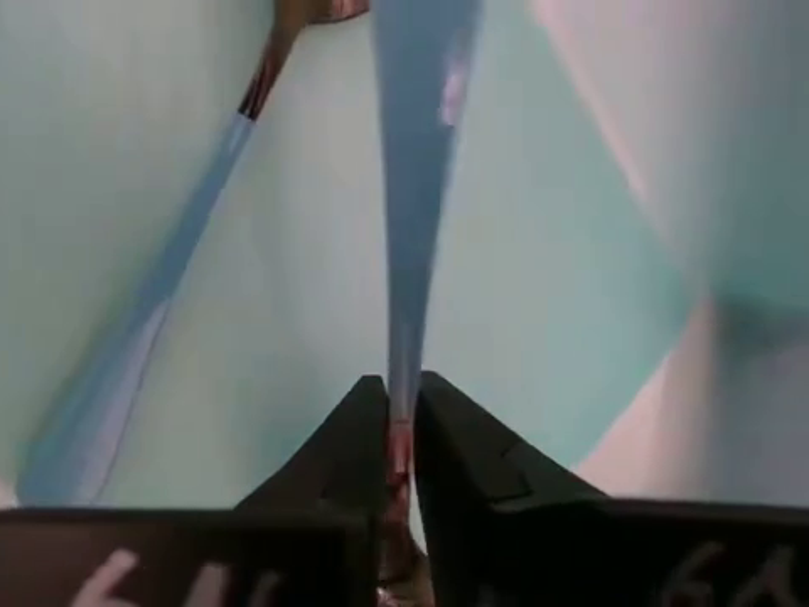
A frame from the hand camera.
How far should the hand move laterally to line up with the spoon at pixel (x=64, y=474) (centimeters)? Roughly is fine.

Left: 7cm.

